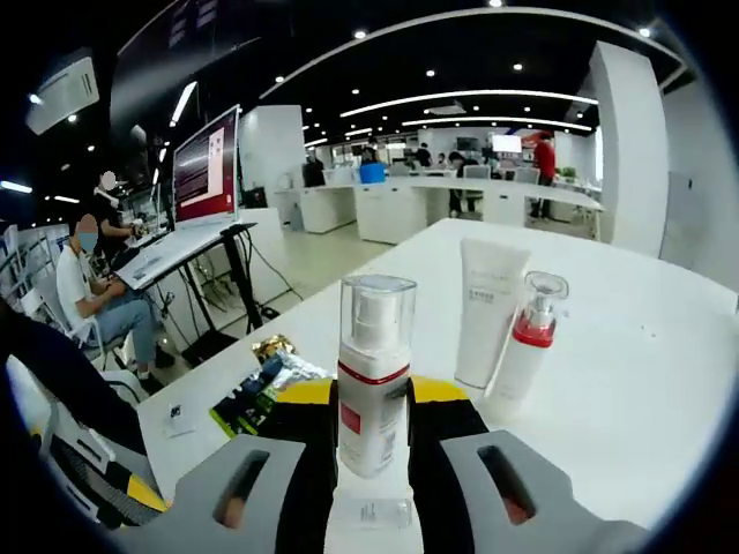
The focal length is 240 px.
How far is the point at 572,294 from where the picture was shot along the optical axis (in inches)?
15.08

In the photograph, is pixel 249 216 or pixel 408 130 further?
pixel 408 130

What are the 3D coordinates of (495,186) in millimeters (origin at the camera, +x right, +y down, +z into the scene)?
(1263, -876, 2145)

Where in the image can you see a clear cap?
(377, 314)

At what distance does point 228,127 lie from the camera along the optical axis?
363 millimetres

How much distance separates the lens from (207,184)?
1.385 ft

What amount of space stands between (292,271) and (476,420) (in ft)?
8.479

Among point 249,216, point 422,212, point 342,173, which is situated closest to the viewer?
point 249,216

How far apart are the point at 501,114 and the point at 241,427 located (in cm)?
632.7

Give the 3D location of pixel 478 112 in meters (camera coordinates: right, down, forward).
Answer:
(2.478, -3.706, 4.367)

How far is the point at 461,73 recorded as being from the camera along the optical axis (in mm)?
2894

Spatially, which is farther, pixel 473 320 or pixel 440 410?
pixel 473 320

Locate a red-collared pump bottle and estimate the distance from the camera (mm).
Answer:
[527,335], 157 mm

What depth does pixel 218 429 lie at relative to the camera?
211 millimetres

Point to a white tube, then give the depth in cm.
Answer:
[486, 306], 18.6 cm

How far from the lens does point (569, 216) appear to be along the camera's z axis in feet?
10.364

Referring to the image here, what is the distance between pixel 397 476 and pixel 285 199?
4307 millimetres

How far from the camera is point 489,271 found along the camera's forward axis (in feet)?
0.588

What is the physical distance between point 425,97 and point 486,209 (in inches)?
139.71

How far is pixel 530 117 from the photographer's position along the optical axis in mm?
3855
